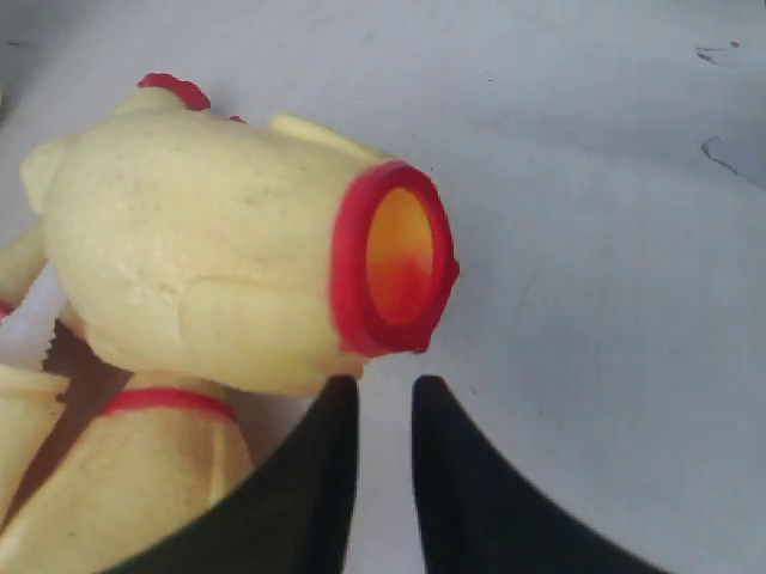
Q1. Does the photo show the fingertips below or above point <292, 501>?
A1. Above

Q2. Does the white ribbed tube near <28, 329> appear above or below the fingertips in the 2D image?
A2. Above

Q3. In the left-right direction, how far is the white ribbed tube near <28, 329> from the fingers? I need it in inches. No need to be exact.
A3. Left by 5in

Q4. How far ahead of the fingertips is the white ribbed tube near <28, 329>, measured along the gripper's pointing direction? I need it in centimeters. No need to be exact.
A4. About 8cm

